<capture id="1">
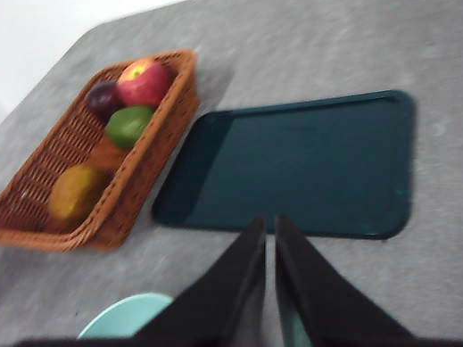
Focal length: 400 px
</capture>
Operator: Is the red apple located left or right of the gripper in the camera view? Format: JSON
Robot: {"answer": "left"}
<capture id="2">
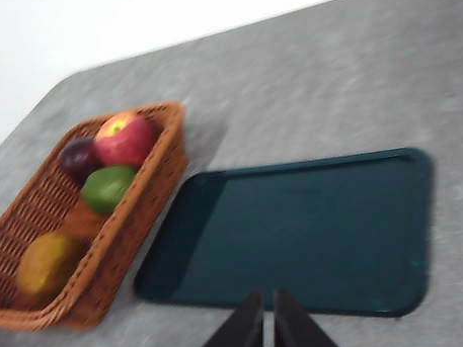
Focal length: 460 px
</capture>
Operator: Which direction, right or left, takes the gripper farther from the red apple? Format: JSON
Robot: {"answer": "right"}
